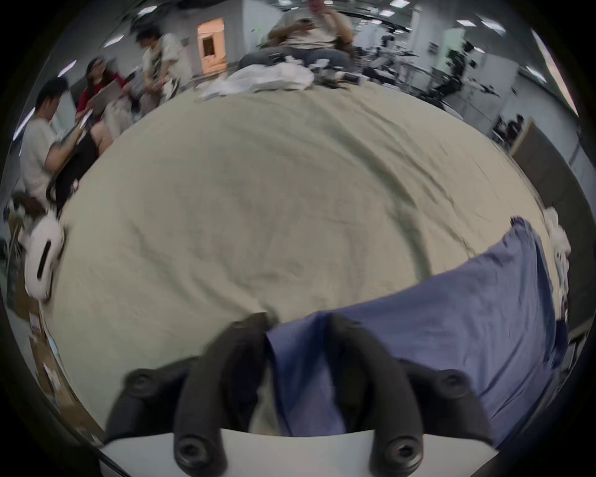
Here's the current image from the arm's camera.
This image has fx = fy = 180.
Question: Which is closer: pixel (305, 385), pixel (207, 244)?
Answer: pixel (305, 385)

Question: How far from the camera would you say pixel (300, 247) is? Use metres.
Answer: 0.134

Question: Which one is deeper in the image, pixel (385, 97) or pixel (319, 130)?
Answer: pixel (385, 97)

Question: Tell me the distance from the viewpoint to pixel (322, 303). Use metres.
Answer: 0.113

